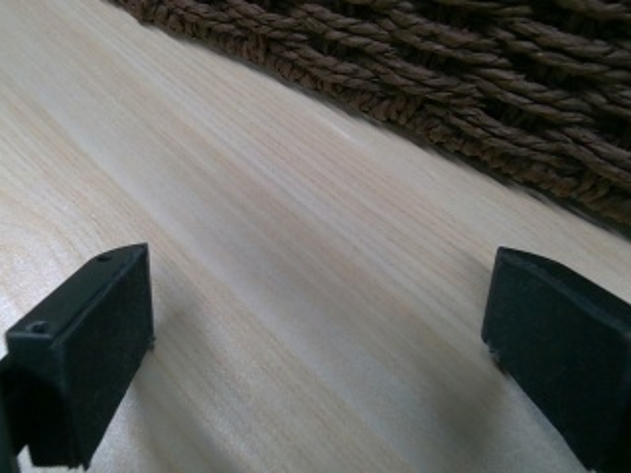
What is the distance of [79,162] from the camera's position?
4.81 inches

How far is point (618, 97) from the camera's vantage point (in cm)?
9.7

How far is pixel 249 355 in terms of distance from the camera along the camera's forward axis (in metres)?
0.099

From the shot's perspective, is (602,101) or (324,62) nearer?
(602,101)

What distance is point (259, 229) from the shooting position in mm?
116

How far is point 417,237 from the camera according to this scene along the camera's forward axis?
0.387 ft

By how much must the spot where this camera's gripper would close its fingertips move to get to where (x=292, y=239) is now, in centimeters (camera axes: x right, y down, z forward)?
(-0.4, -0.6, 0.2)

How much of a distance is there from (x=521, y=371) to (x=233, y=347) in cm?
5.9

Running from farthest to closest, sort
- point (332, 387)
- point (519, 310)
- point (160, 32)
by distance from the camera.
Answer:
point (160, 32)
point (332, 387)
point (519, 310)

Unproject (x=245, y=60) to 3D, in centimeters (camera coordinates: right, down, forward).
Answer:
(-2.5, -6.2, 14.8)

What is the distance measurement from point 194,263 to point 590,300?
8.4 centimetres

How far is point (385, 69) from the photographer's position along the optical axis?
0.118 metres

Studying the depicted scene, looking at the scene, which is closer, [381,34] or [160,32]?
[381,34]

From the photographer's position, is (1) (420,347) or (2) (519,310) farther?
(1) (420,347)

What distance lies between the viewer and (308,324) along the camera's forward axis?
10.4 cm

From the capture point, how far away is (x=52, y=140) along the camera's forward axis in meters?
0.125

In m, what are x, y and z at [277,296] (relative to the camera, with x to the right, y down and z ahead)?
(-0.010, 0.015, 0.106)

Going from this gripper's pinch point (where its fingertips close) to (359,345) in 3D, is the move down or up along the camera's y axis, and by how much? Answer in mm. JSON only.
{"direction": "down", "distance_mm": 19}

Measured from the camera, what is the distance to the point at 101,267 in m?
0.073

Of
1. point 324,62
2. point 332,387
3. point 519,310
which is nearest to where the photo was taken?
point 519,310

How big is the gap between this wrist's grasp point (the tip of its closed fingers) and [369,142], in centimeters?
4.5

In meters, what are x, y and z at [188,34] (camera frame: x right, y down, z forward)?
(-0.046, -0.073, 0.151)

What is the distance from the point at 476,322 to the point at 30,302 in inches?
4.33

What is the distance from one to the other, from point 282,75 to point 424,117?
49 mm

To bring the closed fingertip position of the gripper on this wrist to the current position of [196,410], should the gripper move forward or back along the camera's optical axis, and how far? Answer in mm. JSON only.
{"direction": "back", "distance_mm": 21}

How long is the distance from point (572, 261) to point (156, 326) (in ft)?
0.353

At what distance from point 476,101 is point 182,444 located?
107mm
